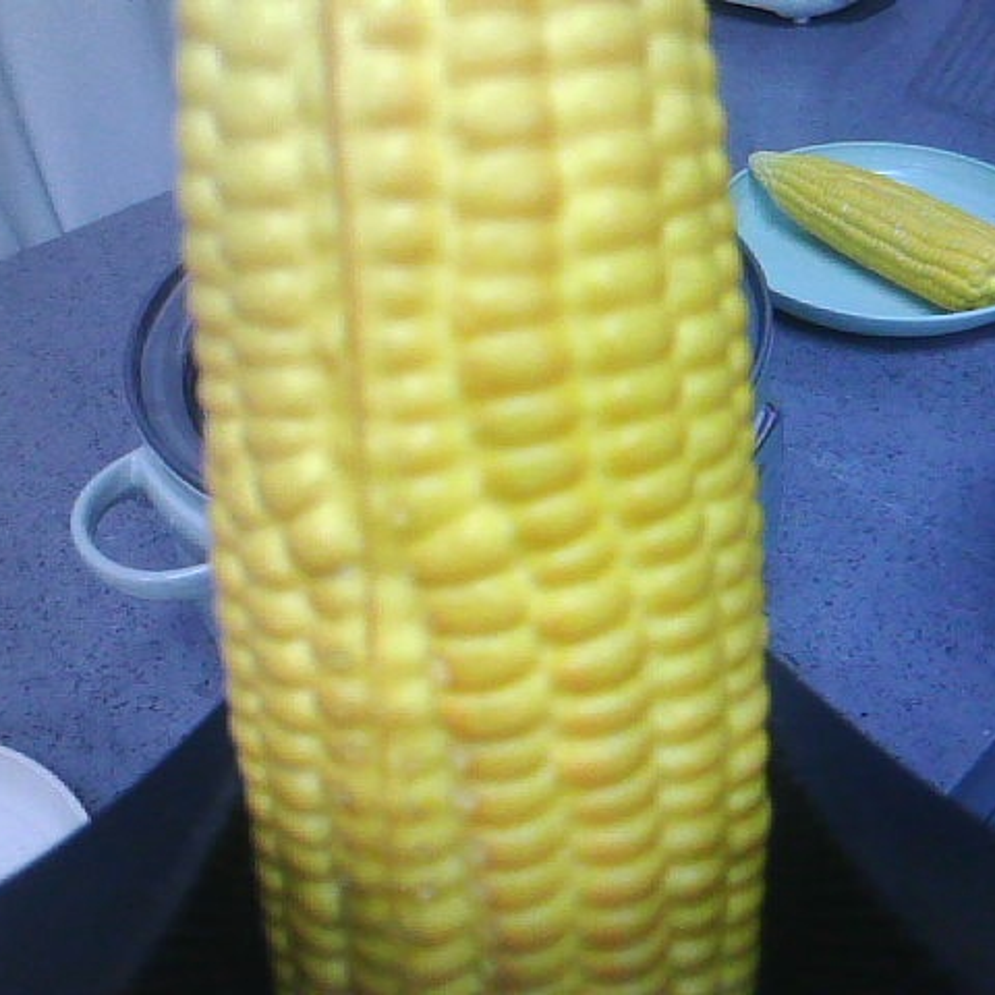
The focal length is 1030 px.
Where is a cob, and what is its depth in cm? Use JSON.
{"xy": [469, 305], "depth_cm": 7.2}
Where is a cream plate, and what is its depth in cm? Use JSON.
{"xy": [823, 289], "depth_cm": 59.9}
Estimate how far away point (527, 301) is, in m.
0.073
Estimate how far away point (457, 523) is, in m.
0.076
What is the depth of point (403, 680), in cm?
7.9
